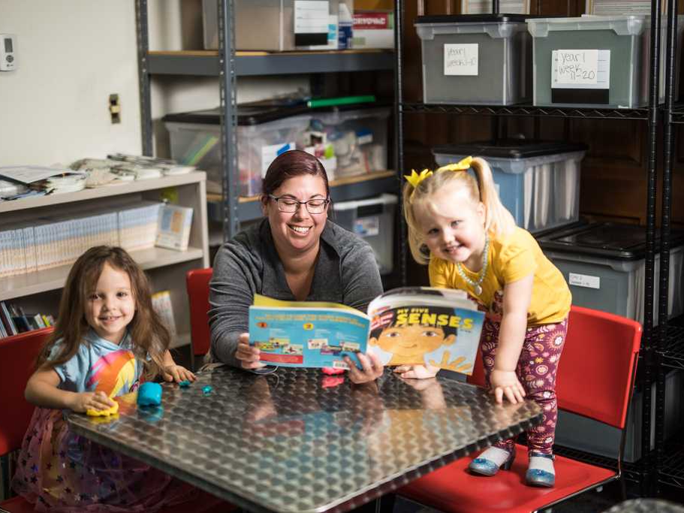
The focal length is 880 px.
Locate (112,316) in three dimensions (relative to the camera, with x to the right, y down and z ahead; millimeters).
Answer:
(-501, 131, 1908)

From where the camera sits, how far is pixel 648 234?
2.60 meters

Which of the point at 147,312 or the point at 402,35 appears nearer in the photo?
the point at 147,312

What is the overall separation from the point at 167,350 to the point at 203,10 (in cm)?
164

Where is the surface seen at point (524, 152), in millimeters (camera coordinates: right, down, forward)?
(597, -339, 2880)

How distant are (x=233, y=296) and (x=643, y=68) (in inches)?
55.7

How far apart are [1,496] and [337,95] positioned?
82.4 inches

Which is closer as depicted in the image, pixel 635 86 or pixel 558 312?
pixel 558 312

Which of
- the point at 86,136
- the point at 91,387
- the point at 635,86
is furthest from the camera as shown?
the point at 86,136

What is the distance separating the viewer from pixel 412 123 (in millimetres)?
3662

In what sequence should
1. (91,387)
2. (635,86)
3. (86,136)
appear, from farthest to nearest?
1. (86,136)
2. (635,86)
3. (91,387)

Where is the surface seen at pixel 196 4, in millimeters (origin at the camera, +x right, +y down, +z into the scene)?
(-562, -970, 3370)

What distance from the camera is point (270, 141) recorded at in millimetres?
3211

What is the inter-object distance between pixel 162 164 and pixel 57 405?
1458mm

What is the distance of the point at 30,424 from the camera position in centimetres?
193

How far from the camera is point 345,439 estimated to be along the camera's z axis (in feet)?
4.89

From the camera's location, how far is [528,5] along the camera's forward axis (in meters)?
3.19

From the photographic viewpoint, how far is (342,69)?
3331 millimetres

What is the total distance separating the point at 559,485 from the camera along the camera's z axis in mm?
1872

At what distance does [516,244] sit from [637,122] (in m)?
1.45

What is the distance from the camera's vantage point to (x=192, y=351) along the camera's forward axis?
2.45m

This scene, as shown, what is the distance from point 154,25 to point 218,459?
2.25 m

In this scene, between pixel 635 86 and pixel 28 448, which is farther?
pixel 635 86
